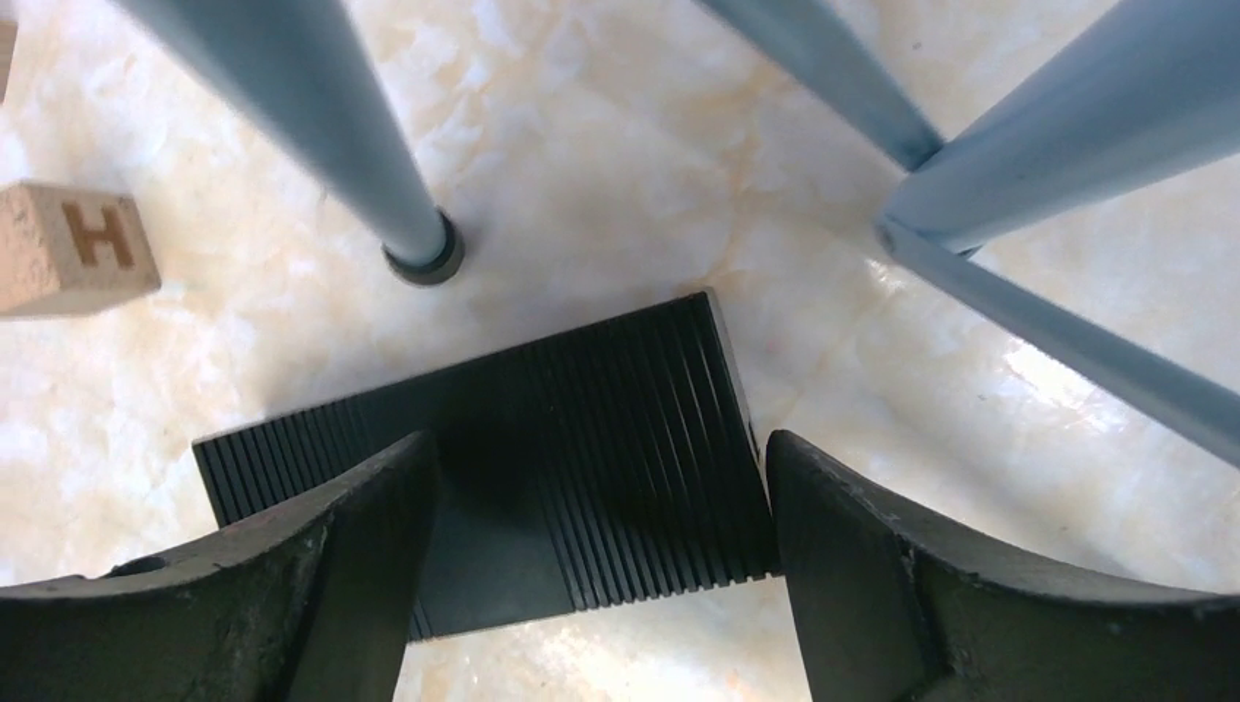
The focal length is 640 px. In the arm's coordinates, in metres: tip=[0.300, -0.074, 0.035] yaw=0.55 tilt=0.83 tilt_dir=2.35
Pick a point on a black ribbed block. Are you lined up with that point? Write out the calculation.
Black ribbed block: pixel (604, 512)
Going straight down, the gripper lands at: (615, 433)
Gap right in the image ≈ -0.002 m
Gap up in the image ≈ -0.021 m
Image right, in the arm's axes = (cos(yaw), sin(yaw)) = (cos(0.55), sin(0.55)) = (0.853, 0.523)
Image up, in the arm's axes = (-sin(yaw), cos(yaw)) = (-0.523, 0.853)
Move = gap right × image right + gap up × image up = -0.002 × (0.853, 0.523) + (-0.021) × (-0.523, 0.853) = (0.009, -0.019) m
New position = tip + move = (0.300, -0.074) + (0.009, -0.019) = (0.309, -0.093) m
Length of the move = √(0.009² + (-0.019)²) = 0.021 m
Lined up (within 0.02 m)? 0.021 ≥ 0.02, so no
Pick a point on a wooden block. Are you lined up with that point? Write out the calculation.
Wooden block: pixel (75, 252)
Going straight down, the gripper lands at: (615, 433)
Gap right in the image ≈ -0.147 m
Gap up in the image ≈ 0.045 m
Image right, in the arm's axes = (cos(yaw), sin(yaw)) = (cos(0.55), sin(0.55)) = (0.853, 0.523)
Image up, in the arm's axes = (-sin(yaw), cos(yaw)) = (-0.523, 0.853)
Move = gap right × image right + gap up × image up = -0.147 × (0.853, 0.523) + 0.045 × (-0.523, 0.853) = (-0.149, -0.038) m
New position = tip + move = (0.300, -0.074) + (-0.149, -0.038) = (0.151, -0.112) m
Length of the move = √((-0.149)² + (-0.038)²) = 0.154 m
Lined up (within 0.02 m)? 0.154 ≥ 0.02, so no
